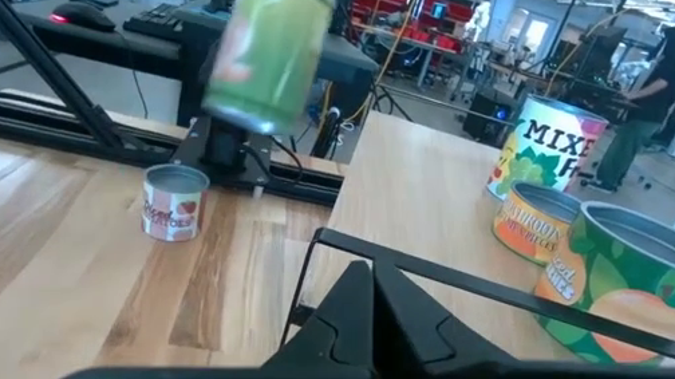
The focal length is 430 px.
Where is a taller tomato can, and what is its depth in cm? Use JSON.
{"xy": [553, 137], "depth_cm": 33.3}
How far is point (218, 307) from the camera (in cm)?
37.9
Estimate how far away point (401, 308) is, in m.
0.076
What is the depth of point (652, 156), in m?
4.287
